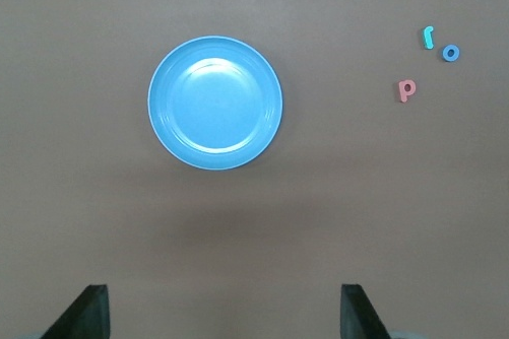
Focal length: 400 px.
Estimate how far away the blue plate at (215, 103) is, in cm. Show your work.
Physical size ≈ 20.0 cm
Opposite edges: (147, 103), (282, 103)
Size in the image = 282 - 147 = 135 px
Depth = focal length · physical size / size in the image = 400 · 20.0 / 135 = 59.3 cm
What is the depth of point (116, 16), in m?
0.579
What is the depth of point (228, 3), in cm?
57.9
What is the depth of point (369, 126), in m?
0.616
